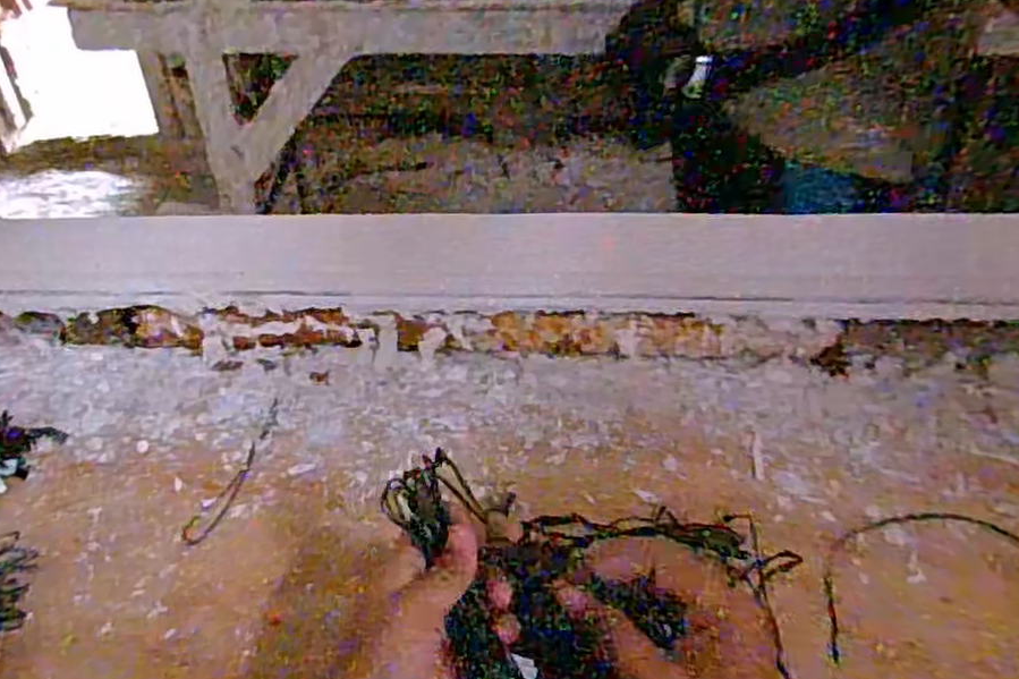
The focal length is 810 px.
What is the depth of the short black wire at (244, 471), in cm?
58.5
